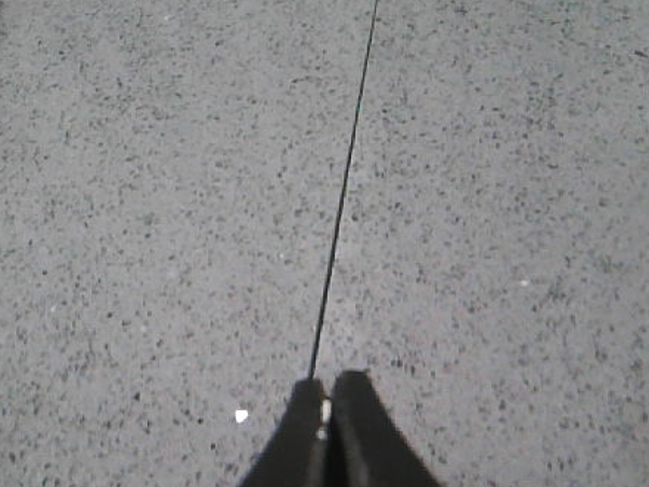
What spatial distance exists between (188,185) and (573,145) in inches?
6.50

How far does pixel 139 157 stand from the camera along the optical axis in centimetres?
32.9

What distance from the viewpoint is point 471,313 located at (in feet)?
0.876

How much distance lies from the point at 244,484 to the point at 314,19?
32.0 cm

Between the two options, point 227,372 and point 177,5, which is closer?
point 227,372

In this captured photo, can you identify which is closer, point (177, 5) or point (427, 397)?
point (427, 397)

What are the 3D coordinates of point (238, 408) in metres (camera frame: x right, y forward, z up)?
(-0.030, 0.256, -0.058)

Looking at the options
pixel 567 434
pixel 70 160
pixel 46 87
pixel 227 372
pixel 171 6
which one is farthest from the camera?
pixel 171 6

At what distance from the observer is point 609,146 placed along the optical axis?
30.3 cm

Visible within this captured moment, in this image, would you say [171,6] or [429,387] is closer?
[429,387]

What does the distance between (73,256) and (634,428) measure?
22.1 cm

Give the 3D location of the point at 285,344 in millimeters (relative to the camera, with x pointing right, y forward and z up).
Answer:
(-14, 268, -37)

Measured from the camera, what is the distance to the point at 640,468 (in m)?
0.231

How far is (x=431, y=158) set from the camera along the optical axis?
31.0cm

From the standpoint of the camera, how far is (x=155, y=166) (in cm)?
32.5

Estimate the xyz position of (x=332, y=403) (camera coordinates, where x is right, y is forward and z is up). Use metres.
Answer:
(0.001, 0.102, -0.022)

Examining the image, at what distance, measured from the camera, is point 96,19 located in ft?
1.276

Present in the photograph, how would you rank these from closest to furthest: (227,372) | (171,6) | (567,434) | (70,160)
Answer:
1. (567,434)
2. (227,372)
3. (70,160)
4. (171,6)

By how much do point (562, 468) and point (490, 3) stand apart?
0.230m

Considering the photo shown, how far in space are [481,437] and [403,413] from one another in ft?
0.088

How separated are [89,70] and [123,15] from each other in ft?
0.139

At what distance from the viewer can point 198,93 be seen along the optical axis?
13.71 inches

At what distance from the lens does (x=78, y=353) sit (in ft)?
0.905
